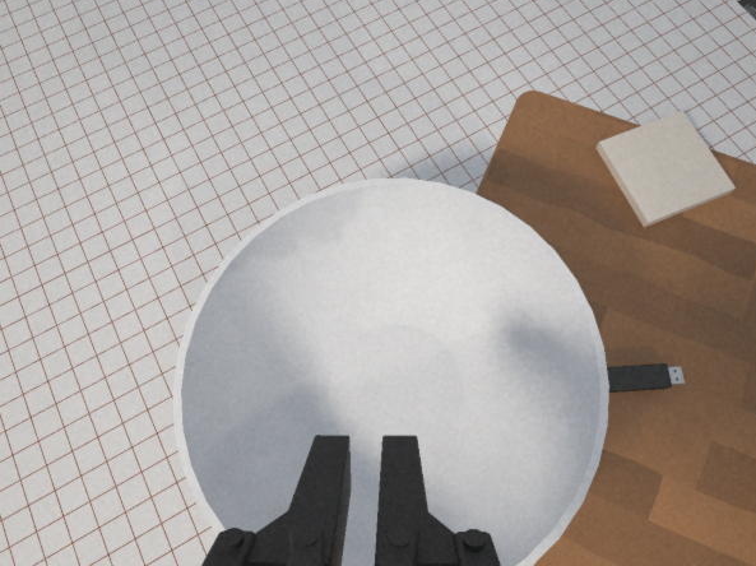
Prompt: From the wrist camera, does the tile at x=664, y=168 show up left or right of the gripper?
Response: right

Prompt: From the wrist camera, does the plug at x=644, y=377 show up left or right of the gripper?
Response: right

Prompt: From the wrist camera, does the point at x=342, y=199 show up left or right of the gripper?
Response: left

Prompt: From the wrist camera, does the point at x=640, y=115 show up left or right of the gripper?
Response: right

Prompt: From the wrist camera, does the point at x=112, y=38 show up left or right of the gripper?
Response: left

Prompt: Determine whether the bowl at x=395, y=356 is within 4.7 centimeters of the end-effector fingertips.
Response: no

